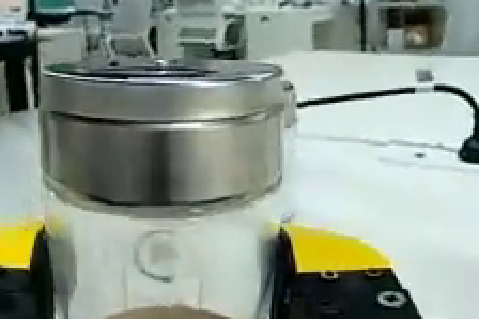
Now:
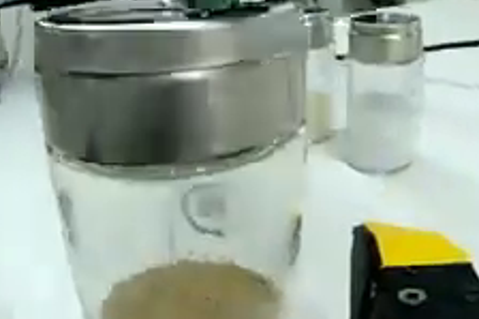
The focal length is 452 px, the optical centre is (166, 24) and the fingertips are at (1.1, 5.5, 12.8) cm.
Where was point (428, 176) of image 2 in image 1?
[307, 220]
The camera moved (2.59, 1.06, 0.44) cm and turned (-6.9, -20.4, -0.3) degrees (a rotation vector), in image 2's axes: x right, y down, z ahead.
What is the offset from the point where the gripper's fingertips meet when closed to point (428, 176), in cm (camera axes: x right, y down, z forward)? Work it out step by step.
Match in image 1: (307, 220)
Lens distortion: too large to triangulate
Depth by eye ≈ 22.0 cm
Right of the camera ≈ 15.3 cm
Down from the camera ≈ 8.9 cm
From the fingertips = (right, down, depth) − fingertips = (15.3, 8.9, 22.0) − (1.1, 5.5, 12.8) = (14.2, 3.4, 9.2) cm
If I closed now, would that point be between the fingertips? no
